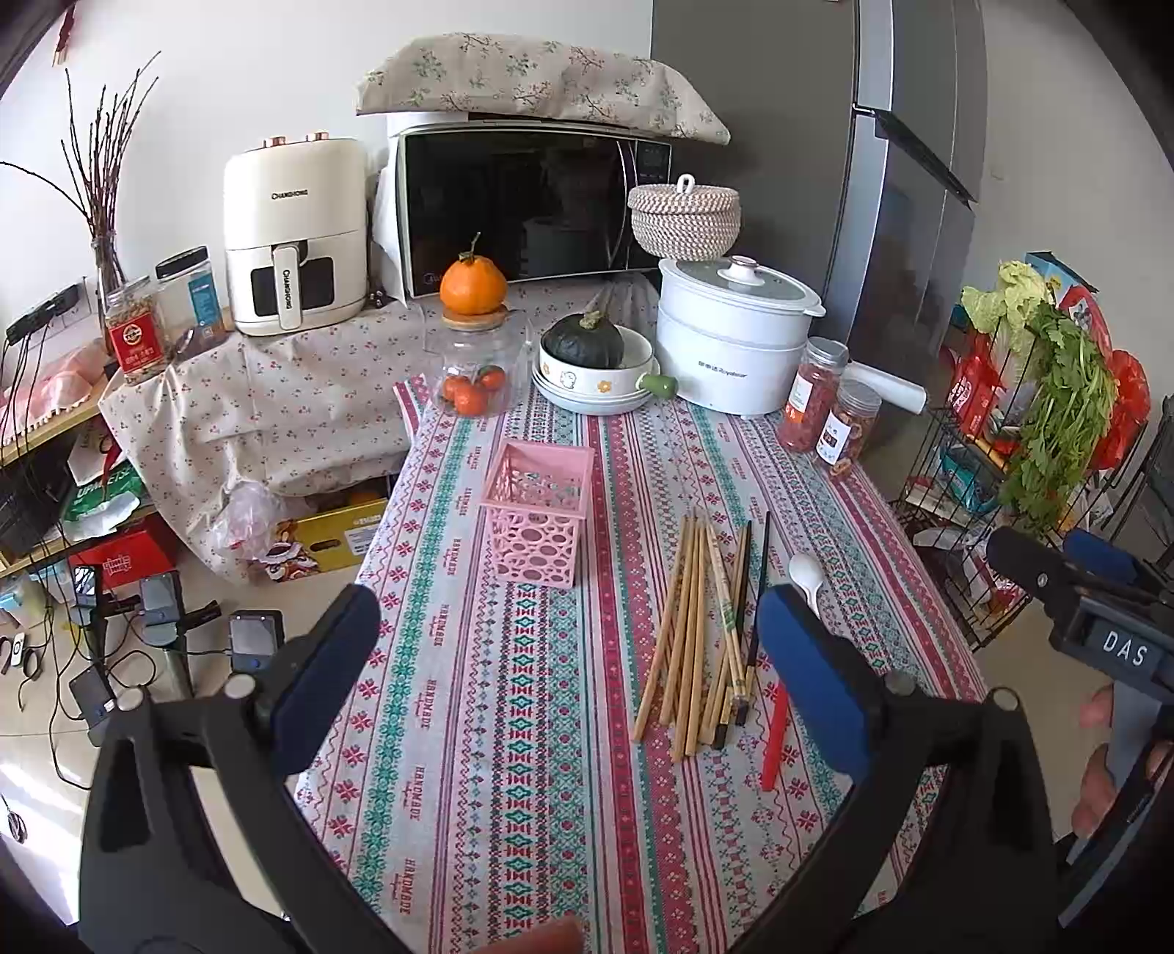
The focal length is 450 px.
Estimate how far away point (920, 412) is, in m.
0.50
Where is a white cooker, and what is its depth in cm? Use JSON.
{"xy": [735, 319], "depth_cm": 49.7}
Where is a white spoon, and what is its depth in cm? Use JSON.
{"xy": [805, 571], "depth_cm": 37.7}
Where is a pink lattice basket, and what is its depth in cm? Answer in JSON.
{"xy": [536, 492], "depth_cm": 39.2}
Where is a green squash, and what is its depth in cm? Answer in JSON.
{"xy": [588, 339], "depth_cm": 53.7}
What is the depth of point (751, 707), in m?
0.28
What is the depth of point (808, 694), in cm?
7.7
